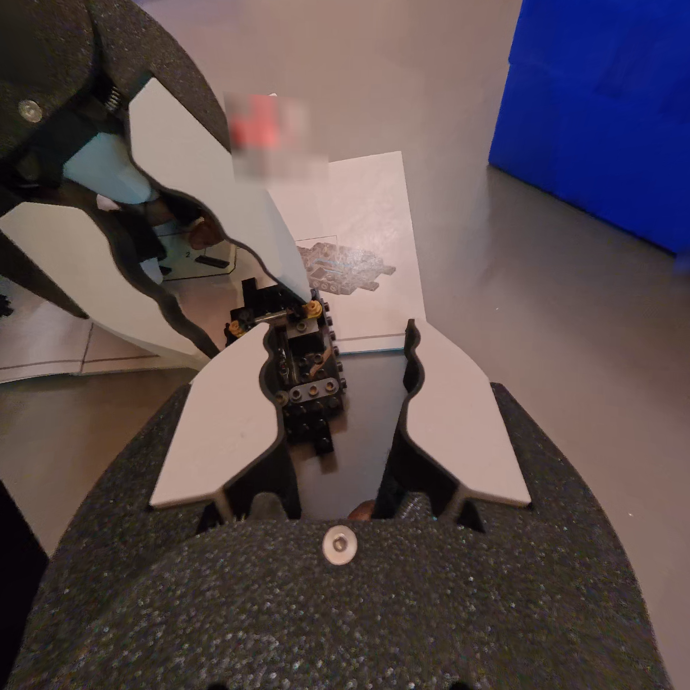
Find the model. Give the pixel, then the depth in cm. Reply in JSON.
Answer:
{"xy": [312, 373], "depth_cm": 14.3}

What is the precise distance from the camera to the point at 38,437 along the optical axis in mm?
157

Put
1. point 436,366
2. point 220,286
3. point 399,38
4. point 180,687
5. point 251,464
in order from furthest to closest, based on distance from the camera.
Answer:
1. point 399,38
2. point 220,286
3. point 436,366
4. point 251,464
5. point 180,687

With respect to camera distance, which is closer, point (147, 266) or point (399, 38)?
point (147, 266)

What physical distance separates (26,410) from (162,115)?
0.176 metres

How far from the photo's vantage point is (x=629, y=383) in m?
0.129

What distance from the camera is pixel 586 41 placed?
0.345 feet

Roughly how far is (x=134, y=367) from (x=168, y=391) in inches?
0.93

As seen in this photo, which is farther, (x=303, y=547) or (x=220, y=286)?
(x=220, y=286)

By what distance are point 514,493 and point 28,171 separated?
6.79 inches

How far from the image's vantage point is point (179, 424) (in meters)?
0.077

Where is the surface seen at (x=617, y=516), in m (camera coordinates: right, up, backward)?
(0.108, -0.068, -0.115)

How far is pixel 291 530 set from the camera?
52 millimetres

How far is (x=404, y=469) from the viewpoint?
0.241 feet

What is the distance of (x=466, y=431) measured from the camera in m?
0.074

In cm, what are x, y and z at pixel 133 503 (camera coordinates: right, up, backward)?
(-4.4, -3.3, -6.0)

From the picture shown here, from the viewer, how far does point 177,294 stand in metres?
0.172

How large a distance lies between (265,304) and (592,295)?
16.5 centimetres
